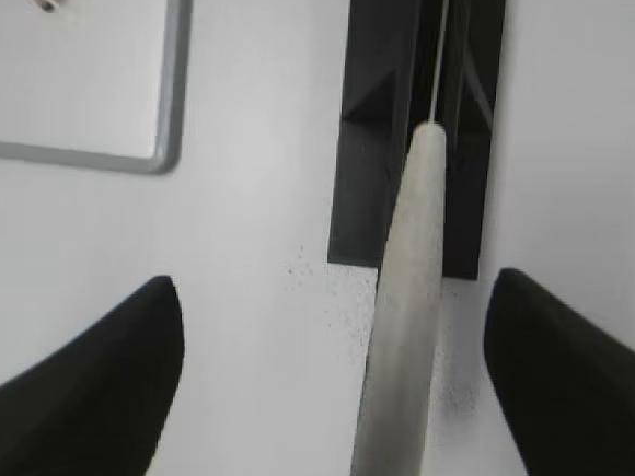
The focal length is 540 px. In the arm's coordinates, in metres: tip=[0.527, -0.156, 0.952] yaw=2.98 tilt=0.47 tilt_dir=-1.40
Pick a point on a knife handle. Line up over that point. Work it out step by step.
Knife handle: pixel (411, 290)
Spot straight below the gripper: (380, 254)
Offset right in the picture ≈ 0.017 m
Offset up in the picture ≈ 0.003 m
Picture right, in the arm's axes = (cos(yaw), sin(yaw)) = (cos(2.98), sin(2.98)) = (-0.987, 0.161)
Picture up, in the arm's axes = (-sin(yaw), cos(yaw)) = (-0.161, -0.987)
Move = offset right * picture right + offset up * picture up = 0.017 * (-0.987, 0.161) + 0.003 * (-0.161, -0.987) = (-0.017, 0.000) m
New position = tip + move = (0.527, -0.156) + (-0.017, 0.000) = (0.510, -0.156) m
Length of the move = sqrt((-0.017)^2 + 0.000^2) = 0.017 m
Already lined up (within 0.02 m)? 0.017 < 0.02, so yes
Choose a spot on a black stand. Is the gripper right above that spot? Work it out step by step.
Black stand: pixel (372, 125)
Spot straight below the gripper: (380, 254)
Offset right in the picture ≈ -0.004 m
Offset up in the picture ≈ 0.068 m
Picture right, in the arm's axes = (cos(yaw), sin(yaw)) = (cos(2.98), sin(2.98)) = (-0.987, 0.161)
Picture up, in the arm's axes = (-sin(yaw), cos(yaw)) = (-0.161, -0.987)
Move = offset right * picture right + offset up * picture up = -0.004 * (-0.987, 0.161) + 0.068 * (-0.161, -0.987) = (-0.007, -0.068) m
New position = tip + move = (0.527, -0.156) + (-0.007, -0.068) = (0.520, -0.224) m
Length of the move = sqrt((-0.007)^2 + (-0.068)^2) = 0.068 m
Lined up (within 0.02 m)? 0.068 >= 0.02, so no
